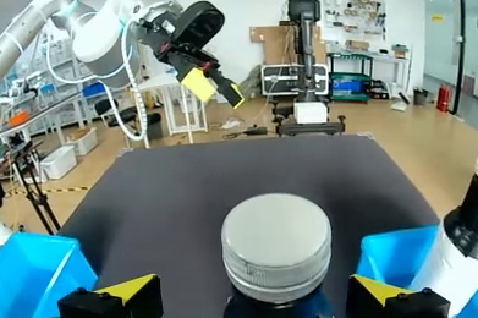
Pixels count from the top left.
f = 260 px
the bottle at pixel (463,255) is the destination; in depth from the camera, the cap at pixel (275,236) goes farther
Carrying the bottle to the cap at pixel (275,236) means a horizontal move to the left in the frame.
